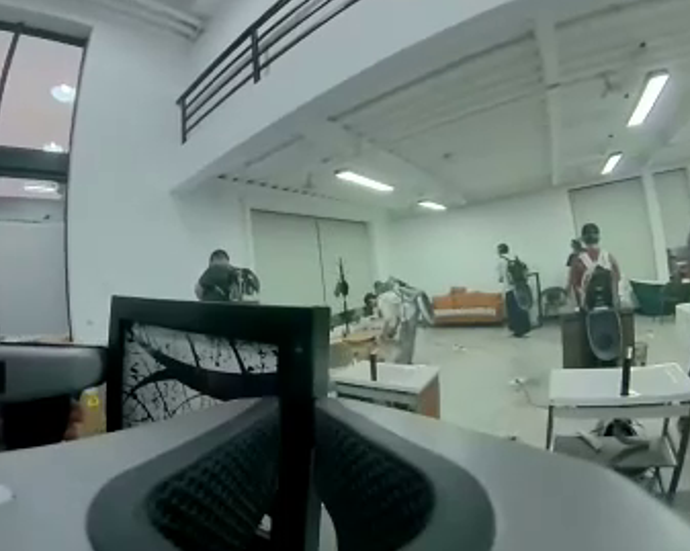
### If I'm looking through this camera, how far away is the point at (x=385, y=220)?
Around 6.77m

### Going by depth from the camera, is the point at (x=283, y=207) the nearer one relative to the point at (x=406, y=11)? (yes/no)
No

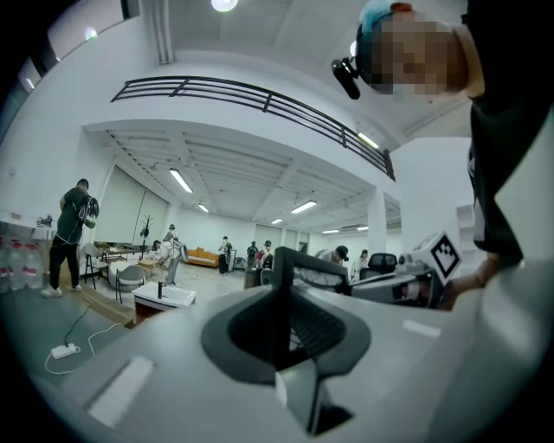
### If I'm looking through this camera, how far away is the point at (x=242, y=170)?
Around 2.59m

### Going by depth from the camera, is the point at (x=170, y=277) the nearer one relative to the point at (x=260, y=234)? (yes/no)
Yes

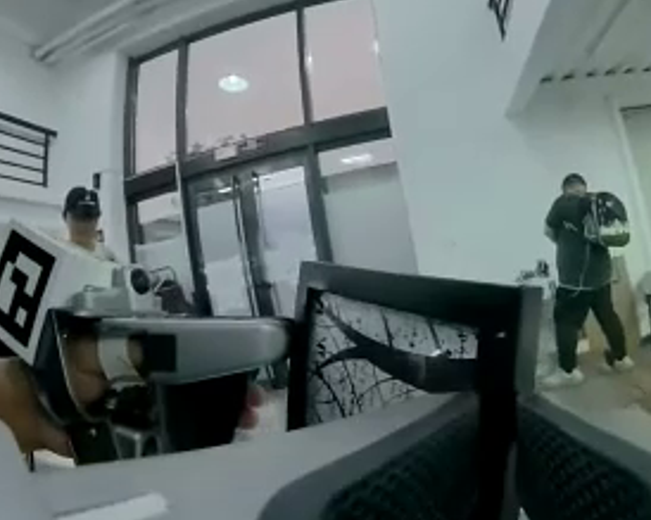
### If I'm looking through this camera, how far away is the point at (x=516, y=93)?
Around 2.55m

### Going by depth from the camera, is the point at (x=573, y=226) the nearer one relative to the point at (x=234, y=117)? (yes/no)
Yes

